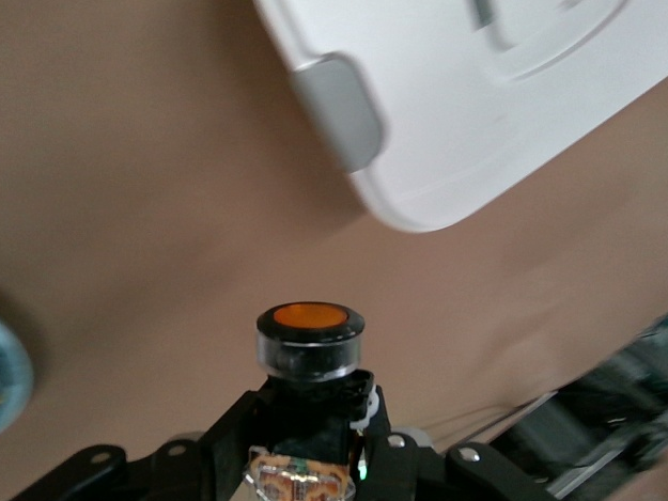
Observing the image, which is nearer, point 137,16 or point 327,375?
point 327,375

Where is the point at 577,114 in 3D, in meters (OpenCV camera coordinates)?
(0.173, -0.096, 0.290)

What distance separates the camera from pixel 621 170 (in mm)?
563

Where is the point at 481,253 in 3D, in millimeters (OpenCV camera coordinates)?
(191, 4, 536)

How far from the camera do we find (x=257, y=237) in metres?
0.41

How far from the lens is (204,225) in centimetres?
39.1

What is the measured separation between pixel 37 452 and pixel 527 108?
1.825 feet

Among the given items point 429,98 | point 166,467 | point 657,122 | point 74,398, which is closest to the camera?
point 166,467

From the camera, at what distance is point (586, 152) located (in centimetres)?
52.5

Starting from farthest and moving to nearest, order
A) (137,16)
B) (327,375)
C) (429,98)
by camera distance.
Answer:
(137,16) → (429,98) → (327,375)

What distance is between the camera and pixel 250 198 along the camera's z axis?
1.297 ft

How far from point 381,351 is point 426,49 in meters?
0.40

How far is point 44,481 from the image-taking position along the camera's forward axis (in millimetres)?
99

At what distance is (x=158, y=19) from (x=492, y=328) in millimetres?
554

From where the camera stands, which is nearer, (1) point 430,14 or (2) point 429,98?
(1) point 430,14

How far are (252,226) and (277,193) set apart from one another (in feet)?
0.13

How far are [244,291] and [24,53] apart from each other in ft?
0.86

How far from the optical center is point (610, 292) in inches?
26.88

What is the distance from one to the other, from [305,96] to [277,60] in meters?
0.15

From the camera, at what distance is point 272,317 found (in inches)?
5.62

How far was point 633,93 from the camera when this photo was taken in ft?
0.99

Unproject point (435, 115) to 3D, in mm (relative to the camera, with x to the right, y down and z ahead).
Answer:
(62, -82, 252)

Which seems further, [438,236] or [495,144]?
[438,236]
